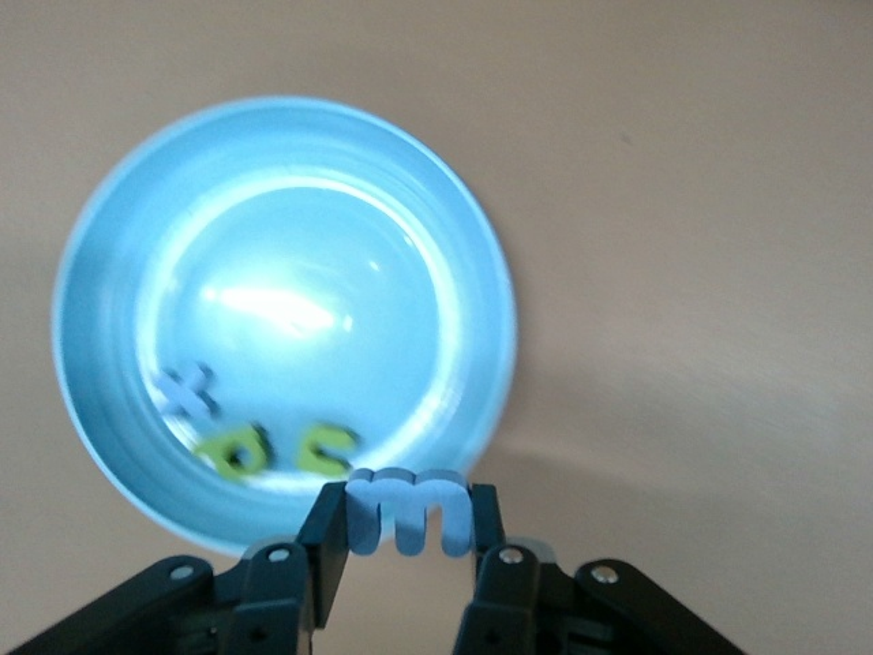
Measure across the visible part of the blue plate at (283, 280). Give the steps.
Physical size ≈ 19.6 cm
Edge pixels: (61, 388), (493, 234)
Size in pixels = sqrt((493 - 61)^2 + (388 - 234)^2) = 459 px
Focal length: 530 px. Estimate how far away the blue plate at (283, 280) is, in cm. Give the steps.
Depth = focal length * physical size / size in pixels = 530 * 19.6 / 459 = 22.6 cm
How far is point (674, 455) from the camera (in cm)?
25.4
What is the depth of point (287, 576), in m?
0.109
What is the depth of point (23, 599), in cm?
25.0
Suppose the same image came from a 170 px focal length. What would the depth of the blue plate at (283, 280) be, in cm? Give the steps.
Depth = focal length * physical size / size in pixels = 170 * 19.6 / 459 = 7.3 cm
